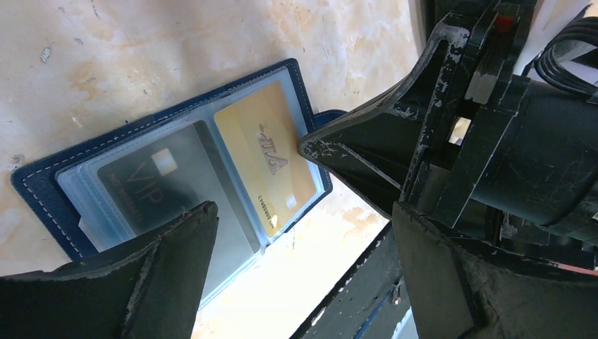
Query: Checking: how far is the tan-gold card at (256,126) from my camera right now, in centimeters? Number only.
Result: 17.8
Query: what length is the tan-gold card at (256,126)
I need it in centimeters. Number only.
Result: 8.2
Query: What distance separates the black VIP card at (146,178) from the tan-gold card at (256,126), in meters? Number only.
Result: 0.066
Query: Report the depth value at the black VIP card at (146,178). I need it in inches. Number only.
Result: 5.4
